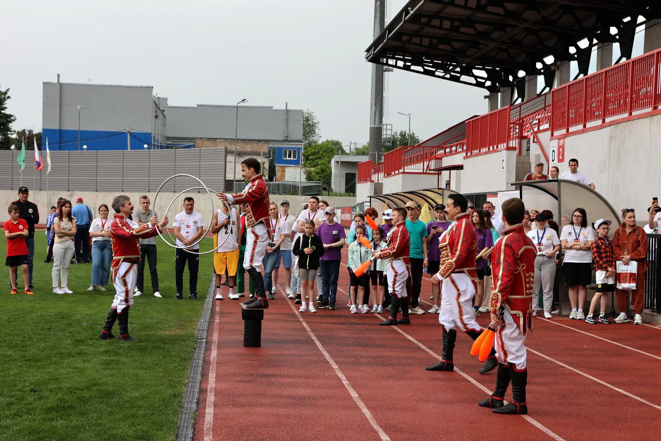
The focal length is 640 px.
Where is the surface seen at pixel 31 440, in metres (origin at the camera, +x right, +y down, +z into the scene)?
(-2.37, 1.75, 5.08)

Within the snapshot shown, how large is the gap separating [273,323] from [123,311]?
3173mm

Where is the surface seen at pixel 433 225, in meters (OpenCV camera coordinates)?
(2.16, 0.10, 13.38)

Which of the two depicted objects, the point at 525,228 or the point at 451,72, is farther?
the point at 451,72

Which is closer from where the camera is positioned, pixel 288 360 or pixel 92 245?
pixel 288 360

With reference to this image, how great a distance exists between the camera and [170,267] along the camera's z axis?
21094 mm

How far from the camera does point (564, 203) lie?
43.3 feet

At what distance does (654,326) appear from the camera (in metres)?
11.6

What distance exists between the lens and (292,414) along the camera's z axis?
6.17 m

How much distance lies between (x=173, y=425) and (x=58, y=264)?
946 cm

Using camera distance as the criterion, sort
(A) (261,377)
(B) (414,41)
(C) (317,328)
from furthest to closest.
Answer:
(B) (414,41) → (C) (317,328) → (A) (261,377)

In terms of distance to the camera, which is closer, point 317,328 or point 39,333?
point 39,333

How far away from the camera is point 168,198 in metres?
46.7

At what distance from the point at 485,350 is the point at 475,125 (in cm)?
1894

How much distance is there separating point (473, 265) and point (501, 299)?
1.88 metres

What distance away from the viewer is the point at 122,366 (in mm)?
7531

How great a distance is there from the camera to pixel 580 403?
682 cm

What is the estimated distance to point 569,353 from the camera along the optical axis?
9.33 meters

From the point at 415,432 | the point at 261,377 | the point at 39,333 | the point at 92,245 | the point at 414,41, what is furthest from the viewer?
the point at 414,41

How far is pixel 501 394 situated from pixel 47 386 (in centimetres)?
460

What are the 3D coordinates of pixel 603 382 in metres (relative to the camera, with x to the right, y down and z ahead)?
(3.30, 1.96, 7.75)

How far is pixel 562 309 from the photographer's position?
1287 centimetres

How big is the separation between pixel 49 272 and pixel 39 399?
1281 centimetres
